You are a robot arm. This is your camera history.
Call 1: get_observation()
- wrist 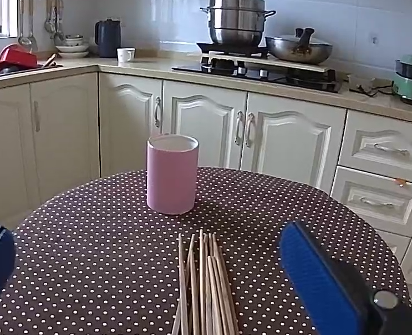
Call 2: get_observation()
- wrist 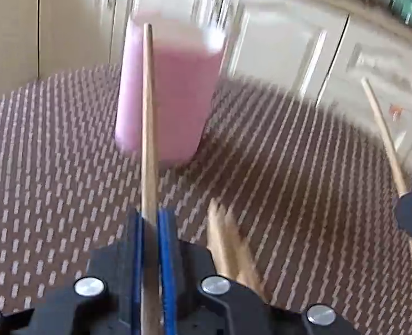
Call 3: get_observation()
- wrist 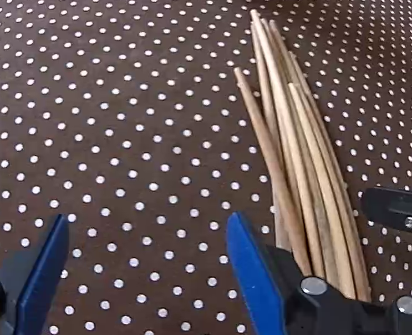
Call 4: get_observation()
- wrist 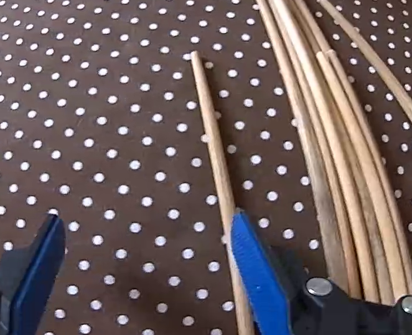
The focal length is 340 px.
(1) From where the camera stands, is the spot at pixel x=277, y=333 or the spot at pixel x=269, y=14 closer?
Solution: The spot at pixel x=277, y=333
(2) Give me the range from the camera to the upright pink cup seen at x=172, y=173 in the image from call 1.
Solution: 0.55 m
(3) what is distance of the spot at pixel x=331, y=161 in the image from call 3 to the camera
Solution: 0.19 m
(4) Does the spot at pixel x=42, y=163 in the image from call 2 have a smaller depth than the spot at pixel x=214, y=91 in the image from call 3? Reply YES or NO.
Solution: NO
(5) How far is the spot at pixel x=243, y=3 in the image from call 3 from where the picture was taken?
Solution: 0.25 m
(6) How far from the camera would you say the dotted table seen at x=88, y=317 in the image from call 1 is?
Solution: 0.34 m
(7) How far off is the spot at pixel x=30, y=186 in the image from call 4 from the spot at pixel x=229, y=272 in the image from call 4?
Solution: 0.10 m
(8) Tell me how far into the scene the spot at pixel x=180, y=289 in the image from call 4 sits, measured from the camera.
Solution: 0.14 m
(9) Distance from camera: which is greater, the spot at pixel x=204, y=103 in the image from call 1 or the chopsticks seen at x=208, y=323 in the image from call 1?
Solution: The spot at pixel x=204, y=103 in the image from call 1
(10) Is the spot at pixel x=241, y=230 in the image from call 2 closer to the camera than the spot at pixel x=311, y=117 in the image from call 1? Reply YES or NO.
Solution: YES
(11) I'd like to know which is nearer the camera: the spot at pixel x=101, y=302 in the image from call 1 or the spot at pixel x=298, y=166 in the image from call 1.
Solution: The spot at pixel x=101, y=302 in the image from call 1
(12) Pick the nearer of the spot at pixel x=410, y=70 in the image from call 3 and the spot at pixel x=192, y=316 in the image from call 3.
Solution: The spot at pixel x=192, y=316 in the image from call 3
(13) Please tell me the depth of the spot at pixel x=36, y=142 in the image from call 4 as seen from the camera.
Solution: 0.16 m
